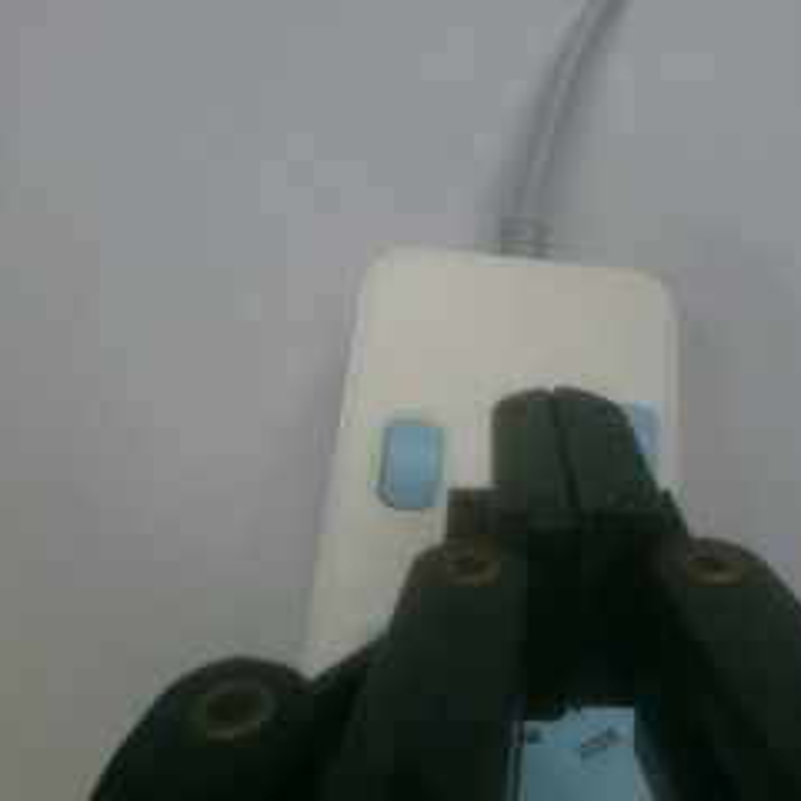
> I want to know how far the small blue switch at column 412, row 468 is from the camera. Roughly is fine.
0.15 m
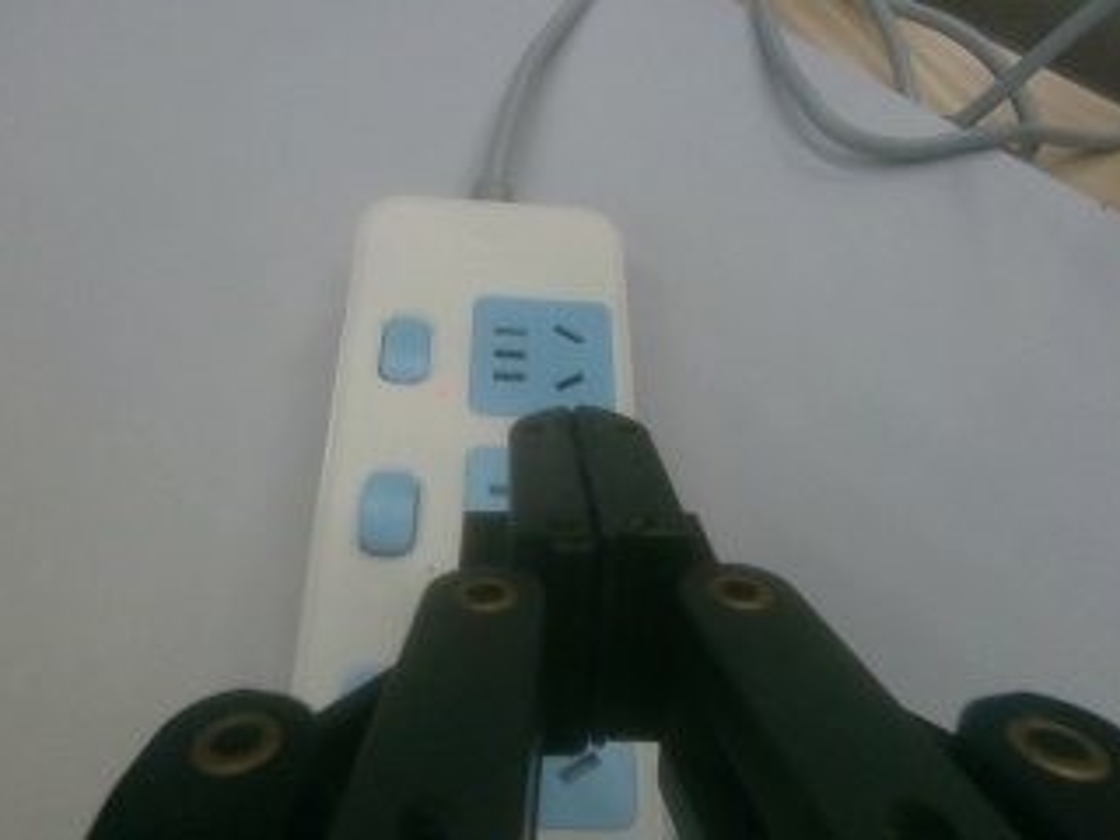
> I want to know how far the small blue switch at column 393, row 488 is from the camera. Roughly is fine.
0.16 m
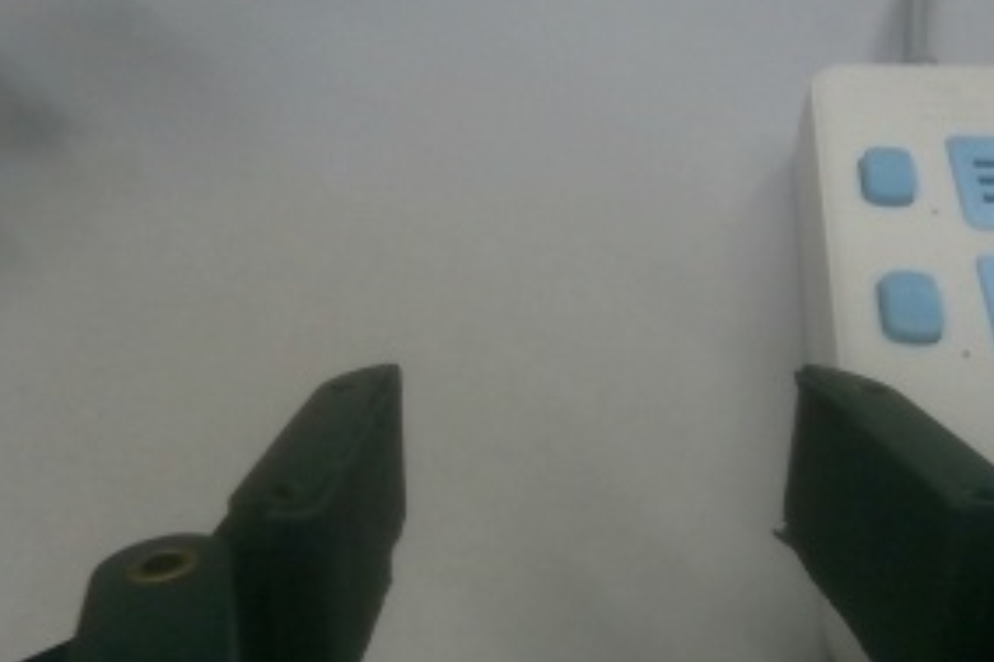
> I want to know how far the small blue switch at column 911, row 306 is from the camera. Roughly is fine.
0.16 m
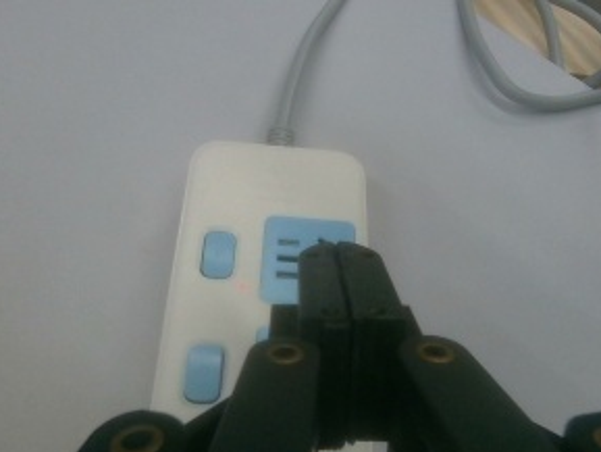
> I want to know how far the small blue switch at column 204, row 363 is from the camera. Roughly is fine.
0.15 m
